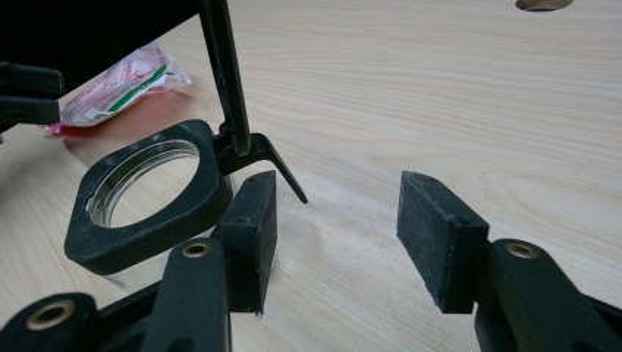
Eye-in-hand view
<question>Order the jar seen at (143, 192) and pixel (330, 336) by distance to the camera: which is closest?</question>
<answer>pixel (330, 336)</answer>
<question>distance camera pixel (477, 269)
Answer in centimeters. Digits only.</question>
<answer>7.2</answer>
<question>Is pixel (260, 213) nearer to the camera than pixel (355, 277), or the other way round?</question>
<answer>pixel (260, 213)</answer>
<question>Pixel (525, 167) vs pixel (566, 236): is the first one nearer the camera?</question>
<answer>nope</answer>
<question>What is the true 3D distance from pixel (260, 213) to the jar seen at (143, 192) in centimeters? Digits only.</question>
<answer>24.2</answer>
<question>What distance is pixel (119, 311) from the camera at in centimeters? Digits only.</question>
<answer>6.1</answer>
<question>How far is pixel (119, 311) located from pixel (525, 167) in centimeters? Digits only.</question>
<answer>22.4</answer>
